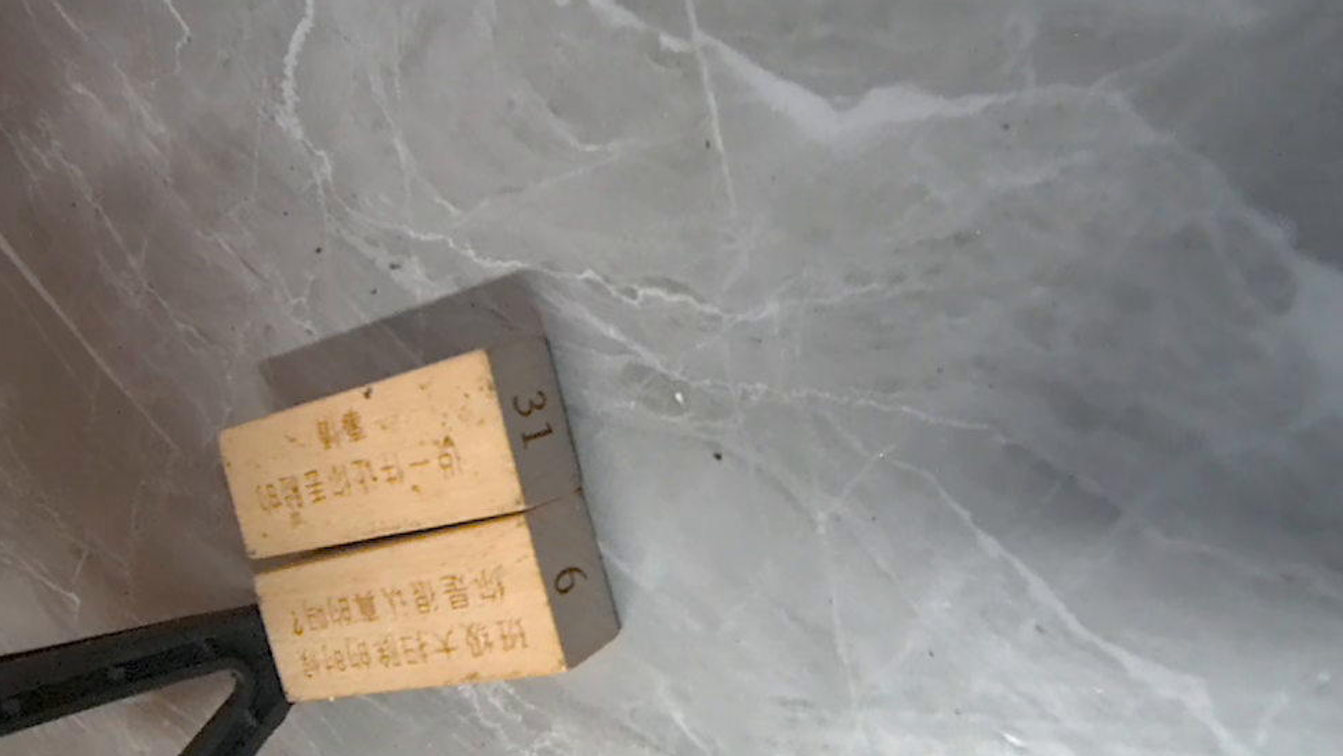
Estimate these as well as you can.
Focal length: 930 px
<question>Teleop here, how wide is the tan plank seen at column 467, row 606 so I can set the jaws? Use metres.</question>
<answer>0.024</answer>
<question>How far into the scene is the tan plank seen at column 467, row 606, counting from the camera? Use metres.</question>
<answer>0.154</answer>
